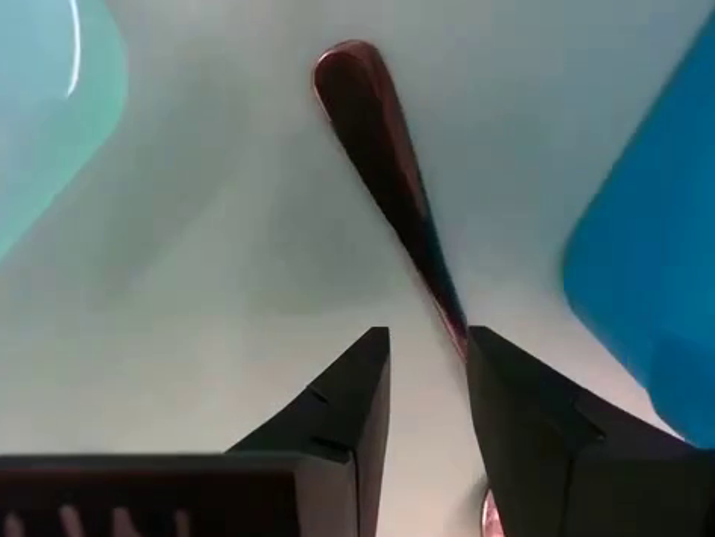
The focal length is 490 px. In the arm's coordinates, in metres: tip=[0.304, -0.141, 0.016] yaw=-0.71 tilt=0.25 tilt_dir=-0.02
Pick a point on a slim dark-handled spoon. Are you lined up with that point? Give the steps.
Slim dark-handled spoon: at (352, 77)
Spot straight below the gripper: (416, 323)
Error right in the image ≈ -0.017 m
Error up in the image ≈ 0.060 m
Image right, in the arm's axes = (cos(yaw), sin(yaw)) = (cos(-0.71), sin(-0.71)) = (0.758, -0.652)
Image up, in the arm's axes = (-sin(yaw), cos(yaw)) = (0.652, 0.758)
Move = error right × image right + error up × image up = -0.017 × (0.758, -0.652) + 0.060 × (0.652, 0.758) = (0.026, 0.057) m
Goal = tip + move = (0.304, -0.141) + (0.026, 0.057) = (0.330, -0.084) m
Distance to move = √(0.026² + 0.057²) = 0.063 m
Lined up (within 0.02 m)? 0.063 ≥ 0.02, so no
